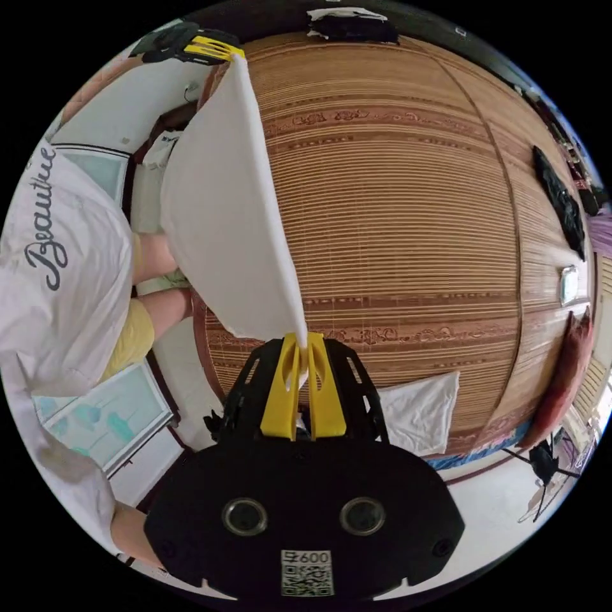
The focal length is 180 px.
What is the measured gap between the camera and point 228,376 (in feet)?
1.97

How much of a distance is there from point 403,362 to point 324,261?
34.7cm

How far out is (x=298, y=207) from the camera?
0.42 meters

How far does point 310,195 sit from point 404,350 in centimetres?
48.1

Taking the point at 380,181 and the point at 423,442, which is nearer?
the point at 380,181

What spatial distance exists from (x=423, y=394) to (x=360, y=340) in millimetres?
270

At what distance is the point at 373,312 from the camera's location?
440mm

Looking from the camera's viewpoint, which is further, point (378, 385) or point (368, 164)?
point (378, 385)

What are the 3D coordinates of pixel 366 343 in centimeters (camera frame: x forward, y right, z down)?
(46.0, 16.2, 8.0)

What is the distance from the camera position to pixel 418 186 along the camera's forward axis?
0.33m

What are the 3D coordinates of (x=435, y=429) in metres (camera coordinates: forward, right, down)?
(0.445, 0.451, 0.404)

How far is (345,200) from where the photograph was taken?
1.280 feet

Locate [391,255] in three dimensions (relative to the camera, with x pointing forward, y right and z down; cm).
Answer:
(39.9, 20.8, -14.5)

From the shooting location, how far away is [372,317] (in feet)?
1.46

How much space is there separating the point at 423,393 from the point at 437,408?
9.3cm

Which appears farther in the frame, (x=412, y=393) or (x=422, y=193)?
(x=412, y=393)

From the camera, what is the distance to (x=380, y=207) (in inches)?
14.72

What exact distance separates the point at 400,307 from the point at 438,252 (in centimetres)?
17.6

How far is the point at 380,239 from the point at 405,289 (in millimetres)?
140

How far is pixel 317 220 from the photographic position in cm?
42.2

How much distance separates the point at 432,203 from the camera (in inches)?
13.12
